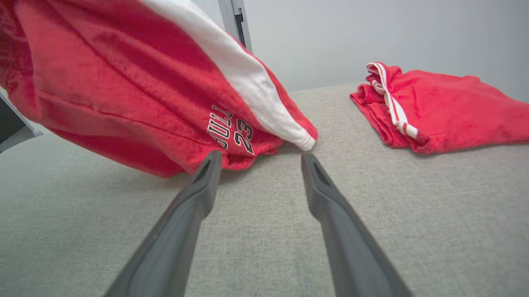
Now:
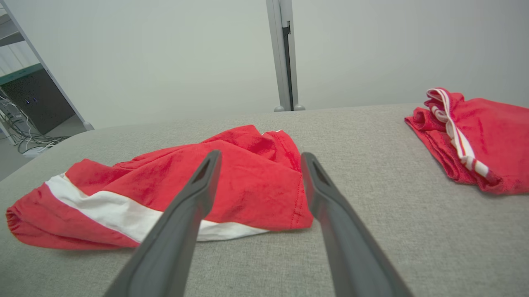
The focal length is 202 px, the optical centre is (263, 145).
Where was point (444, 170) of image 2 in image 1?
[381, 137]
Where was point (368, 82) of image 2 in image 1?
[324, 67]
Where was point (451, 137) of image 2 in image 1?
[388, 107]
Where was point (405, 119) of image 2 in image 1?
[350, 95]
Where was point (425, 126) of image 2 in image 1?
[366, 100]
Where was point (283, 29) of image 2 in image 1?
[236, 16]
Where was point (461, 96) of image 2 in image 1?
[398, 69]
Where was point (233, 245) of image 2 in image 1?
hidden
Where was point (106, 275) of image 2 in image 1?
[39, 278]
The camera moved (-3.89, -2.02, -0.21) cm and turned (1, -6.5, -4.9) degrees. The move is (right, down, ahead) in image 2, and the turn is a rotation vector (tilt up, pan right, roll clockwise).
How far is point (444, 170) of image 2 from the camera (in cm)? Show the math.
In image 1: (381, 137)
Lens distortion: too large to triangulate
Depth ≈ 22.0 cm
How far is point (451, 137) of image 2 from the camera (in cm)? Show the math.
In image 1: (388, 107)
Lens distortion: too large to triangulate
Depth ≈ 24.5 cm
